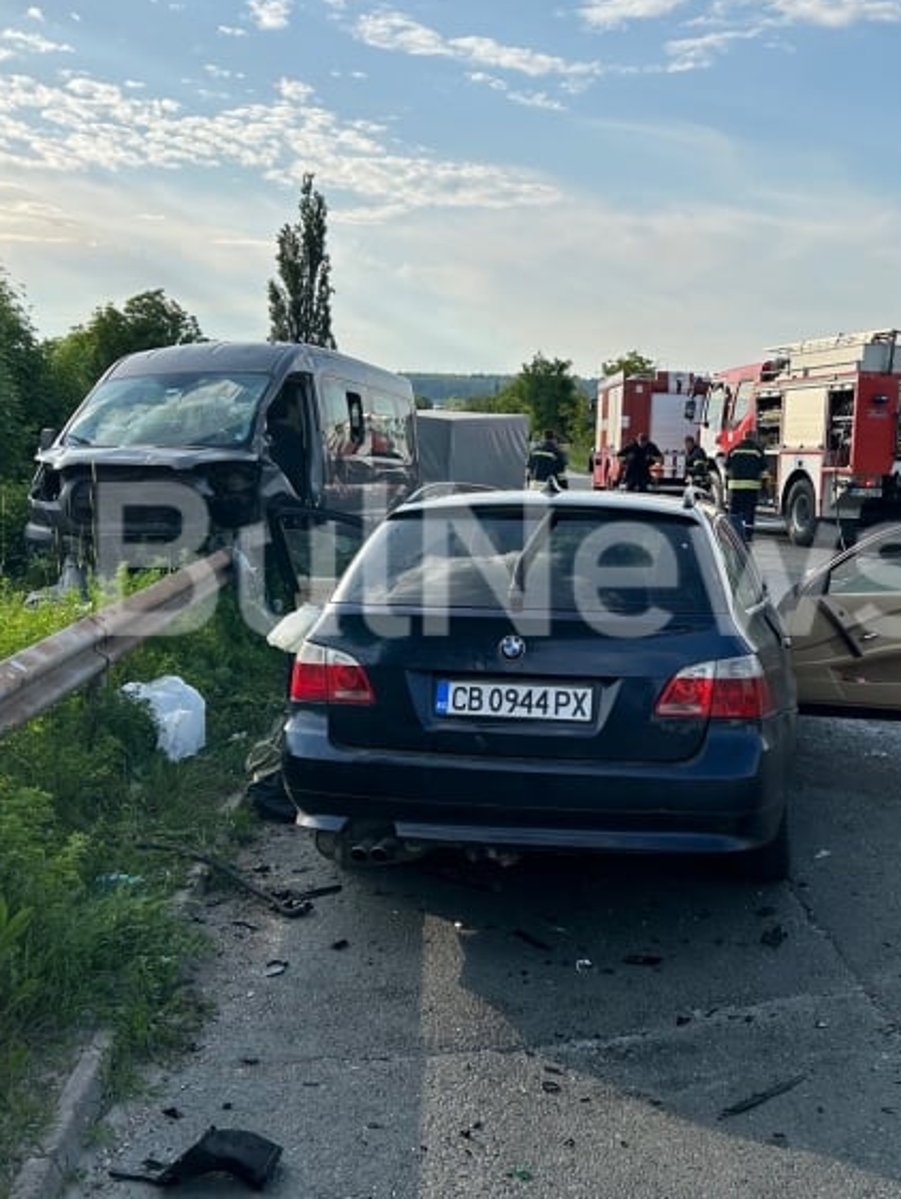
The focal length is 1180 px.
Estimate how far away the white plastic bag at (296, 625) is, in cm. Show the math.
Endpoints: (311, 603), (280, 651)
Real size ≈ 28.9 cm
Size in the image = √((311 - 280)² + (651 - 603)²) = 57 px
Depth = focal length · real size / size in the image = 1180 · 28.9 / 57 = 598.3 cm
